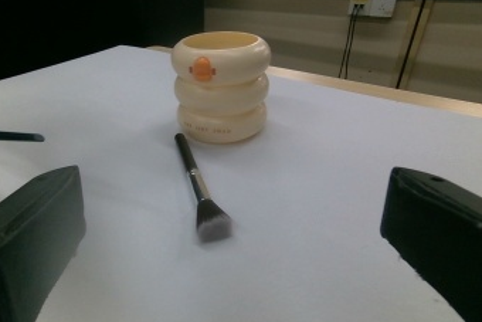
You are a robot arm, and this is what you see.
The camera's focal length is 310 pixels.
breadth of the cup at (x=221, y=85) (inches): 4
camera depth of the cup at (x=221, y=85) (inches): 12
